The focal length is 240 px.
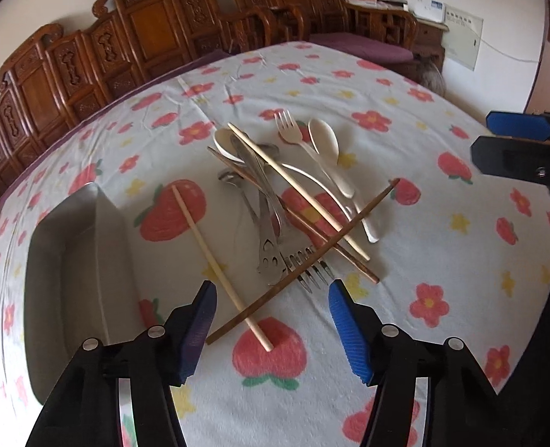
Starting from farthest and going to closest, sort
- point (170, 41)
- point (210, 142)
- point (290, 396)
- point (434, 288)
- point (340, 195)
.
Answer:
point (170, 41), point (210, 142), point (340, 195), point (434, 288), point (290, 396)

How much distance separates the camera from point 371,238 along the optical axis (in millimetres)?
179

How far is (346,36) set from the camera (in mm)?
960

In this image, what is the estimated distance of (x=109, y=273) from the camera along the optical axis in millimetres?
145

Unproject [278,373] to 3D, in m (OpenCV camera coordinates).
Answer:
(0.003, 0.099, 0.135)

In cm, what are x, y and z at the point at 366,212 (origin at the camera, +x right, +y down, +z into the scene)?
(7.4, -0.9, 18.3)

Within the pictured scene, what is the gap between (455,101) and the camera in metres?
1.176

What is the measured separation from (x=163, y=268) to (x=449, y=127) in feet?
1.356

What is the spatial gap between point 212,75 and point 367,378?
574 mm

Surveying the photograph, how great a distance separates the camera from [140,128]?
351 mm

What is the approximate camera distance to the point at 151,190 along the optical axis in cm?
24.9

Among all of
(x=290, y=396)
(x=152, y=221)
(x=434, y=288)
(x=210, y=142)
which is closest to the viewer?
(x=290, y=396)

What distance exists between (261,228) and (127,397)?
0.170 metres

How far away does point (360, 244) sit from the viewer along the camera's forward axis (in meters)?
0.182

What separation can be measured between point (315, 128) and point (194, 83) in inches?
14.06

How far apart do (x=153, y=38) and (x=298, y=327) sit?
131.1cm

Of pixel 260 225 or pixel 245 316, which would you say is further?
pixel 260 225

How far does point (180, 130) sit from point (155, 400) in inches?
13.80

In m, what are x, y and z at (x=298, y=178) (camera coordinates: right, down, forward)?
(0.023, -0.045, 0.231)

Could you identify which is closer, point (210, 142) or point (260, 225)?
point (260, 225)

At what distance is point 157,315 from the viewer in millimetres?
165

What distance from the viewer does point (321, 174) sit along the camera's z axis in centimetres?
23.0

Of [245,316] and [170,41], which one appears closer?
[245,316]
